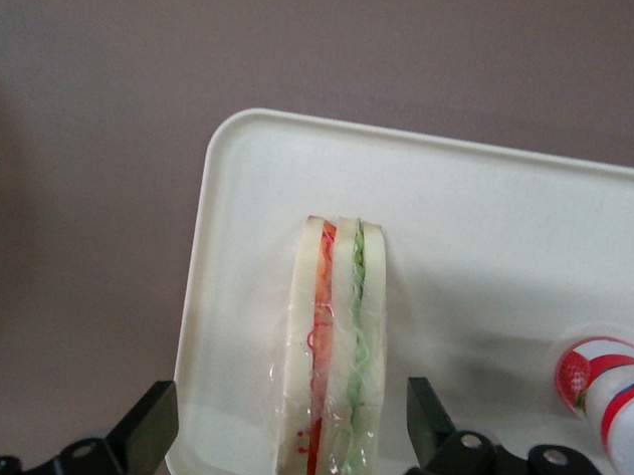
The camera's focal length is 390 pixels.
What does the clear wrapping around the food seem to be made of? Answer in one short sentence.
It seems to be made of thin, transparent plastic.
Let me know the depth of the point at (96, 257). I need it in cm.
28
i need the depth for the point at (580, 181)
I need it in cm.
21
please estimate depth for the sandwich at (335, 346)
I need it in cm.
18
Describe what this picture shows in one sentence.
A wrapped sandwich with red and green layers lies in an off-white tray on a brownish-grey surface, with a red and white item at the right edge and two black gripper fingers at the bottom.
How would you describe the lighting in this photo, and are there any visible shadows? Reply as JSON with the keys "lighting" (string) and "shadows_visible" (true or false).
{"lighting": "dim and soft", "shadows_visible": true}
